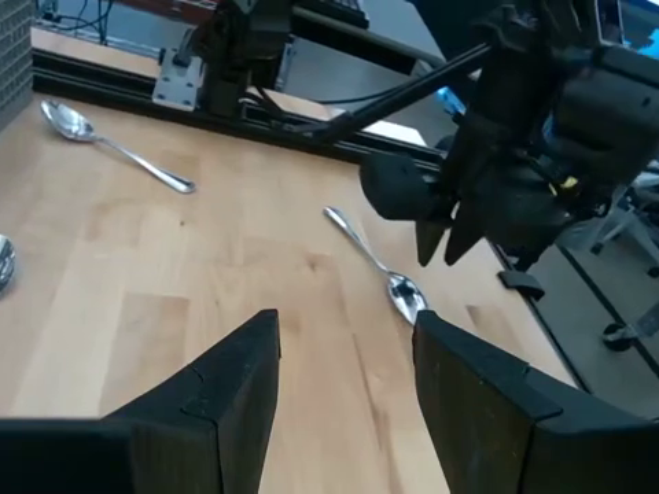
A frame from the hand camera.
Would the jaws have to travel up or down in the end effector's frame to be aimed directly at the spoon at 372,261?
Move the gripper down.
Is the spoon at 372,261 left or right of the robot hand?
I'm going with right.
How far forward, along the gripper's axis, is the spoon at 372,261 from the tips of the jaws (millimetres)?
I'd say 344 millimetres.
